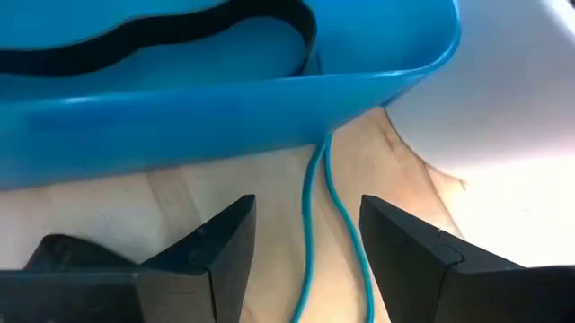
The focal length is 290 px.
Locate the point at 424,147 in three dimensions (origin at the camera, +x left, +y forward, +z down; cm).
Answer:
(-6.3, 13.2, -0.6)

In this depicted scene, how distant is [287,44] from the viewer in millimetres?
139

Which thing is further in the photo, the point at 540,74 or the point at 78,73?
the point at 78,73

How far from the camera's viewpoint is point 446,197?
0.134 meters

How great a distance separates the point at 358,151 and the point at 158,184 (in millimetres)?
85

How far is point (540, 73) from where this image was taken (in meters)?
0.083

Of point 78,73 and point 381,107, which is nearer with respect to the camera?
point 78,73

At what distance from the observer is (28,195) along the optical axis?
0.333 feet

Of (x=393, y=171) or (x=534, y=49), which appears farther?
(x=393, y=171)

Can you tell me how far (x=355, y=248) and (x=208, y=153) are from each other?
69mm

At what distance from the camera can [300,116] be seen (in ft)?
0.278

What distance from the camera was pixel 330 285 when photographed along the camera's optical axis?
11.3 cm

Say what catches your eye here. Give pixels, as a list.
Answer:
- blue-green band (334, 223)

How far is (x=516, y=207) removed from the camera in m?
0.140

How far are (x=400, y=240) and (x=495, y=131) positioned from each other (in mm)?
60

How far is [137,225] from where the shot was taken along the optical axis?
0.106 metres

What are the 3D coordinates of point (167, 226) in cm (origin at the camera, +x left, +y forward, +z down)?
(4.4, 10.8, 2.4)

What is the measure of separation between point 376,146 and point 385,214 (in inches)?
2.08
